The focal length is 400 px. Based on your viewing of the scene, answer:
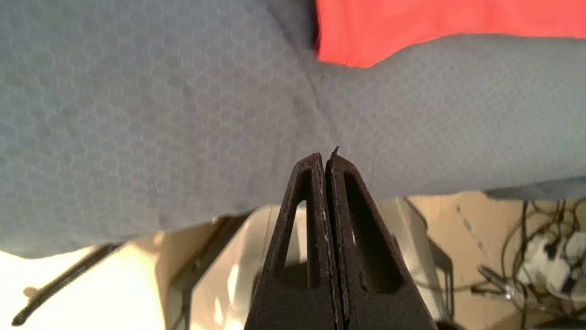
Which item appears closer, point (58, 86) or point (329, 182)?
point (329, 182)

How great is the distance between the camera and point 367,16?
0.20 meters

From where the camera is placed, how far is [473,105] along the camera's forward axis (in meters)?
0.28

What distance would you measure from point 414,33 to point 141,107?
155mm

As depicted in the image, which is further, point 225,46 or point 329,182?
point 225,46

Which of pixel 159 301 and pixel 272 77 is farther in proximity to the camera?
pixel 159 301

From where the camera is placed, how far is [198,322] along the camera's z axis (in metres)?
0.56

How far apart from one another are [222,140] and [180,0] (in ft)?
0.23

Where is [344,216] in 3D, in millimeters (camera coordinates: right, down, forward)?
(13, 13, 101)

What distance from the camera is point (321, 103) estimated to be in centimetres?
22.6

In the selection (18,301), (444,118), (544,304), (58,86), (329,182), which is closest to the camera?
(329,182)

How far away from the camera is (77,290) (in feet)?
2.15

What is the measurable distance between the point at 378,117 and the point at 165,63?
0.13 meters

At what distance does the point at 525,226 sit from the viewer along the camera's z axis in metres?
1.19

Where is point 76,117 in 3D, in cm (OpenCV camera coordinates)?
(-9.6, -2.1, 17.4)

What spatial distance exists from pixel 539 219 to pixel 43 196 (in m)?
1.36

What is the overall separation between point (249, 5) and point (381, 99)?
0.10m

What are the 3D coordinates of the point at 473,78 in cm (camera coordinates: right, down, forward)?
(12.2, -5.9, 27.3)

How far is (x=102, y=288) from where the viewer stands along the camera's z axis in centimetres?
67.0

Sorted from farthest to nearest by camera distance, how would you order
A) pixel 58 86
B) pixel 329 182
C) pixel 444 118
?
pixel 444 118 > pixel 58 86 > pixel 329 182

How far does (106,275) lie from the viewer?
2.201 feet

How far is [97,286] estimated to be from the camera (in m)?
0.67

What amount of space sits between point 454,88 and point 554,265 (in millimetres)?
1223
